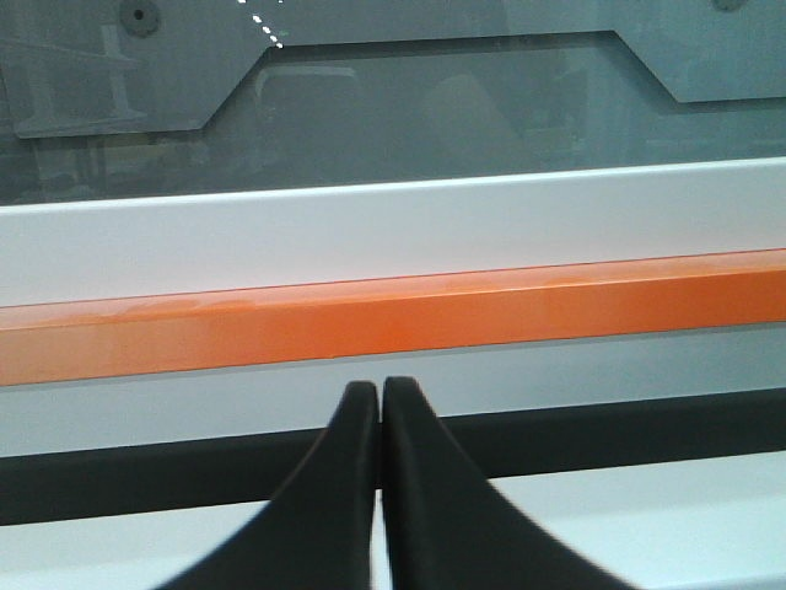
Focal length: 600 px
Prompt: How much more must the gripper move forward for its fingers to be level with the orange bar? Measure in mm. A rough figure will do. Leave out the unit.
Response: 96

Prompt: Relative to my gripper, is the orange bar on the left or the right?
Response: left

